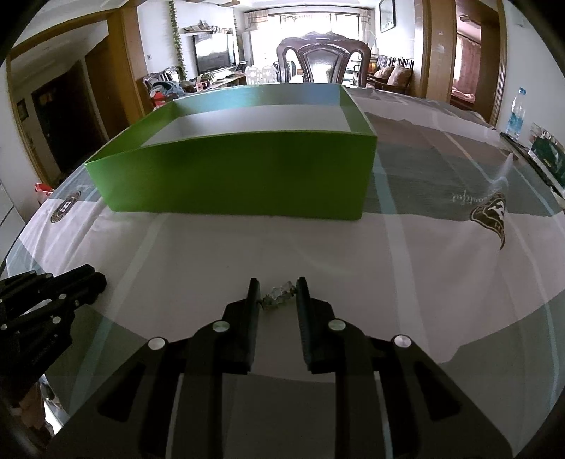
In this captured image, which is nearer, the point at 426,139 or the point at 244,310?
the point at 244,310

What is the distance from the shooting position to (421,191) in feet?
0.619

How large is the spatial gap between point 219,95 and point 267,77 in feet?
15.045

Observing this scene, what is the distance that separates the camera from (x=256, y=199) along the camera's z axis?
163 mm

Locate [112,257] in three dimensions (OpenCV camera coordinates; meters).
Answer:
(-0.155, 0.026, 0.158)

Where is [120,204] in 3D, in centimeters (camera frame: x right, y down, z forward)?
(-17.4, -2.7, 19.2)

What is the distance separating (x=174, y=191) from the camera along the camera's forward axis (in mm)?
168

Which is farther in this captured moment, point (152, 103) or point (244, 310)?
point (152, 103)

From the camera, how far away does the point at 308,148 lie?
0.126 m

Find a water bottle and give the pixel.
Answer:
(515, 113)

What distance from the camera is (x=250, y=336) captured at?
74mm

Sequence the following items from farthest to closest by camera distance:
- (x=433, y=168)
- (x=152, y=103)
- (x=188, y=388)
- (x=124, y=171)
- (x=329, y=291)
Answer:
(x=152, y=103) → (x=433, y=168) → (x=124, y=171) → (x=329, y=291) → (x=188, y=388)

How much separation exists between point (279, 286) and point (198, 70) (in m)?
4.528

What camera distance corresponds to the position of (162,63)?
232.6cm

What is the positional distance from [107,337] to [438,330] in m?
0.226

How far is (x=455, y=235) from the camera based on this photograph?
0.146 m

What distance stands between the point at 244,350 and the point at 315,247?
99 millimetres

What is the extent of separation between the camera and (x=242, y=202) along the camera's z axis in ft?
0.552
